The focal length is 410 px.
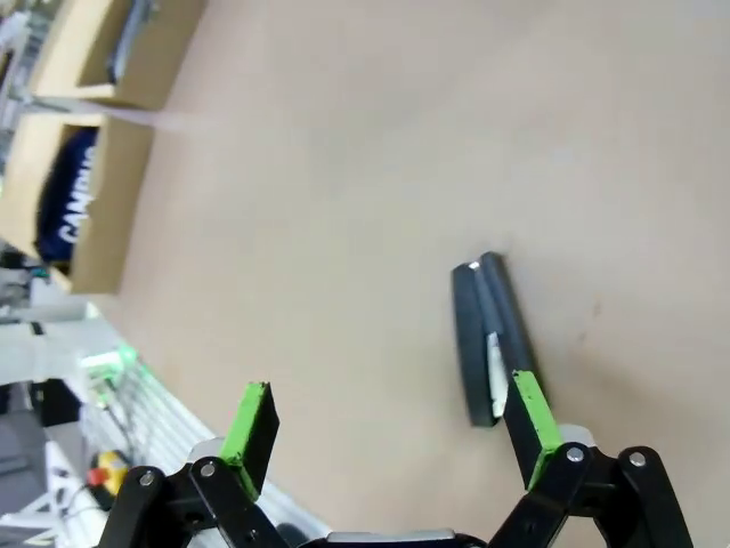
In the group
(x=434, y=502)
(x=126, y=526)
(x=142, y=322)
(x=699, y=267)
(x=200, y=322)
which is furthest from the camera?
(x=142, y=322)

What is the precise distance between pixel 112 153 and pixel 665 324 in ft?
1.995

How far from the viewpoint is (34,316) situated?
178.9 centimetres

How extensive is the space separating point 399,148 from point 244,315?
221 mm

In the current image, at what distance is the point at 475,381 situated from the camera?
0.903ft

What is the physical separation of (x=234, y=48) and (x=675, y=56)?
18.19 inches

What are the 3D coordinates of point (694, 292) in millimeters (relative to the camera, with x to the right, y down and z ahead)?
(226, 7, 222)

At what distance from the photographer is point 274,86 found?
15.60 inches

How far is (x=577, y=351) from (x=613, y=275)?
5.8 centimetres

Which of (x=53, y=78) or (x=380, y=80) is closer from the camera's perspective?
(x=380, y=80)

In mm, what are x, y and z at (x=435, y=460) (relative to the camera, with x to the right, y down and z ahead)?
(56, 144, 311)

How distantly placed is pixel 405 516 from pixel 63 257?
1.877 ft

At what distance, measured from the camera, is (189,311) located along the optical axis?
1.471 ft

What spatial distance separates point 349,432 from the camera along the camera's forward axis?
348mm

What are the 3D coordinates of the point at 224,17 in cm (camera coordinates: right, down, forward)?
(-18.5, -34.6, 44.5)

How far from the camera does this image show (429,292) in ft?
1.039

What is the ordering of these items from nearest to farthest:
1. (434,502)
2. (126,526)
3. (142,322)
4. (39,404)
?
(126,526) < (434,502) < (142,322) < (39,404)

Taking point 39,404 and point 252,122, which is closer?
point 252,122

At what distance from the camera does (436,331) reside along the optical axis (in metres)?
0.314

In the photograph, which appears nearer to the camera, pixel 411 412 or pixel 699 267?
pixel 699 267

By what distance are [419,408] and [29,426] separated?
10.499ft

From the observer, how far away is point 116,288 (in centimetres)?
52.6

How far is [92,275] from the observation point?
19.02 inches
